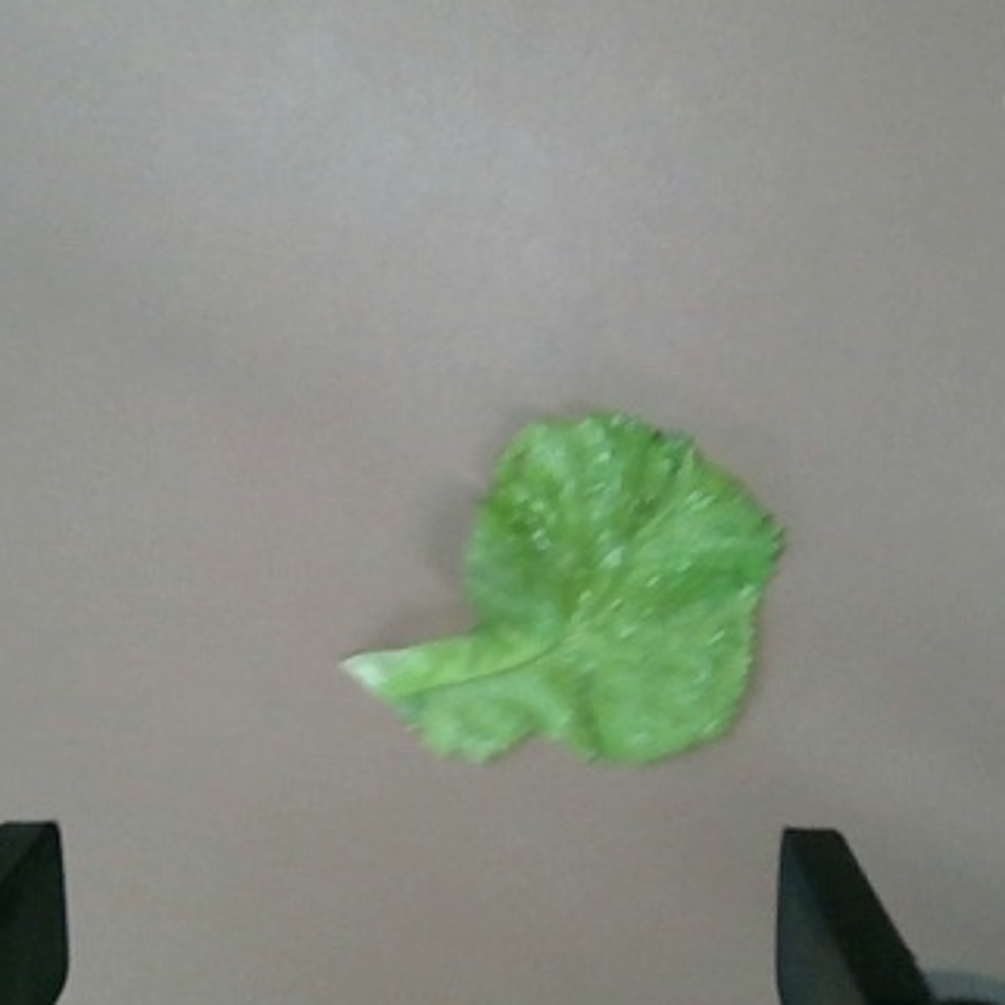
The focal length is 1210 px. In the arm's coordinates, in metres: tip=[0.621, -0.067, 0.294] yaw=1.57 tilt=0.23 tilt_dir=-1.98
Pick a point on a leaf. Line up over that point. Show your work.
Leaf: at (622, 557)
Where the gripper would land: (633, 607)
Offset right in the picture ~ -0.004 m
Offset up in the picture ~ 0.018 m
Picture right, in the arm's axes = (cos(yaw), sin(yaw)) = (cos(1.57), sin(1.57)) = (0.001, 1.000)
Picture up, in the arm's axes = (-sin(yaw), cos(yaw)) = (-1.000, 0.001)
Move = offset right * picture right + offset up * picture up = -0.004 * (0.001, 1.000) + 0.018 * (-1.000, 0.001) = (-0.018, -0.004) m
Goal = tip + move = (0.621, -0.067) + (-0.018, -0.004) = (0.603, -0.071) m
Length of the move = sqrt((-0.018)**2 + (-0.004)**2) = 0.018 m
Lined up already (within 0.02 m)? 0.018 < 0.02, so yes
